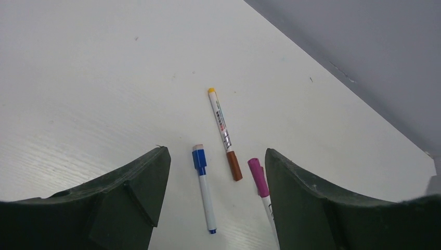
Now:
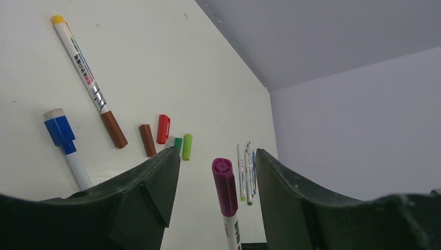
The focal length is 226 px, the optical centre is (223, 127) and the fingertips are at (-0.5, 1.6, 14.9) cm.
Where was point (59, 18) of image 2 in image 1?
[212, 89]
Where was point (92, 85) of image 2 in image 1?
[224, 131]
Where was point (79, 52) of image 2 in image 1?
[219, 109]
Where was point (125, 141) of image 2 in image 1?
[240, 176]
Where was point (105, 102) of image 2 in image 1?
[231, 144]
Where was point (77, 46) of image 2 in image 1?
[219, 105]
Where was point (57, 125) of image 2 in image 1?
[198, 155]
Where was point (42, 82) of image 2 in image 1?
[195, 127]
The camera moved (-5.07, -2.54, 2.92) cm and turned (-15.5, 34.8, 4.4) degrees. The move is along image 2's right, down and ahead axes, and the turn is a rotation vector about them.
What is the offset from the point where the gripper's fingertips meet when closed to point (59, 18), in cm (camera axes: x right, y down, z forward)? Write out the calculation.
In image 1: (212, 89)
Lens distortion: small, but the shift is too small to rely on once the turn is undone
Estimated depth ≈ 21.1 cm
Right of the camera ≈ -15.6 cm
Down from the camera ≈ -10.3 cm
Offset = (right, down, depth) - fingertips = (-15.6, -10.3, 21.1) - (-0.5, 1.6, 14.9) = (-15.1, -11.9, 6.2) cm
Between the fingers? no
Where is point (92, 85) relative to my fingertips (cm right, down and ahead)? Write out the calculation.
In image 1: (224, 131)
Lens distortion: small
Corrected for the turn = (224, 131) rotated by (15.5, -34.8, -4.4) degrees = (61, 67)
Disparity in x = 61 - 92 = -31 px
Pixels from centre = 61 - 223 = -162 px
Depth = (focal length · move right - pixels from centre · move ahead) / disparity = (226 · (-5.07) - (-162) · 2.92) / (-31) = (-1145.82 - (-473.04)) / (-31) = -672.78 / (-31) = 21.7 cm
Right of the camera ≈ -12.7 cm
Down from the camera ≈ -4.1 cm
Offset = (right, down, depth) - fingertips = (-12.7, -4.1, 21.7) - (-0.5, 1.6, 14.9) = (-12.2, -5.7, 6.8) cm
Between the fingers? no
